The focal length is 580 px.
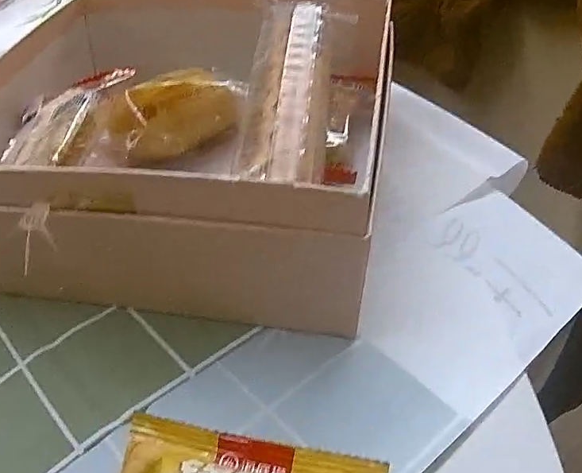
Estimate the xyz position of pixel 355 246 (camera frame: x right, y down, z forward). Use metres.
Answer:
(0.021, 0.003, 0.194)

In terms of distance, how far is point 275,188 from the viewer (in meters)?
0.186

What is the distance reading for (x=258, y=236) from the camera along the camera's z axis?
7.76 inches

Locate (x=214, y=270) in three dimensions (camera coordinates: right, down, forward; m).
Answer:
(-0.027, 0.012, 0.211)

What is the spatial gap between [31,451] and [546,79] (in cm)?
56.7

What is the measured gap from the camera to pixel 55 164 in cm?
22.9

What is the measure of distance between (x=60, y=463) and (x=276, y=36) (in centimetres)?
22.3

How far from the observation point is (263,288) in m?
0.213

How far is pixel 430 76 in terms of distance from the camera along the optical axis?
70.1cm

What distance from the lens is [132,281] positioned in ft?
0.731

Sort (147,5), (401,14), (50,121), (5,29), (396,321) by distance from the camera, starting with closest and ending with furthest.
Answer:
(396,321) → (50,121) → (147,5) → (5,29) → (401,14)

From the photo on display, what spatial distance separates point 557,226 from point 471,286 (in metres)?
0.355

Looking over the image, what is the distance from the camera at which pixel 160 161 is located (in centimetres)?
30.1

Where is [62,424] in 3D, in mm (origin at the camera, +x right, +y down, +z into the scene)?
(-83, 65, 195)

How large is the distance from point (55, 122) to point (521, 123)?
0.508 m

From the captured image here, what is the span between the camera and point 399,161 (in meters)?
0.311

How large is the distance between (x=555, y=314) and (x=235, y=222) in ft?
0.471

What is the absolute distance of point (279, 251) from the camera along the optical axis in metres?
0.200

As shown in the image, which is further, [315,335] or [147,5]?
[147,5]

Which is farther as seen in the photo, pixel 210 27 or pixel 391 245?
pixel 210 27

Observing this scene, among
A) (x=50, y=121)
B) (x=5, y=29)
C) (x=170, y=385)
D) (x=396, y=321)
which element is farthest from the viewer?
(x=5, y=29)

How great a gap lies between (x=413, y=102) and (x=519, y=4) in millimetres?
314

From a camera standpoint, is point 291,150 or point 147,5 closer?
point 291,150
